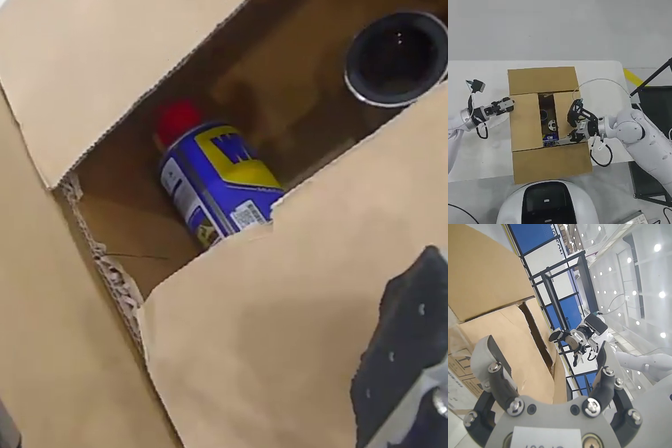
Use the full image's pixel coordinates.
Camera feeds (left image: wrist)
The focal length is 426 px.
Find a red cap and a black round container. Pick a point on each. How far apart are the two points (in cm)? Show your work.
Red cap: at (178, 121), depth ≈ 28.9 cm
Black round container: at (396, 55), depth ≈ 21.7 cm
Offset in the image plane ≈ 11.7 cm
Depth offset = 28.9 − 21.7 = 7.2 cm
Total distance = √(offset in the image plane² + depth offset²) = √(11.7² + 7.2²) = 13.7 cm
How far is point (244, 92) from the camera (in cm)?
32.2
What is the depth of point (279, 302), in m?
0.14
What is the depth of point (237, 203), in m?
0.25
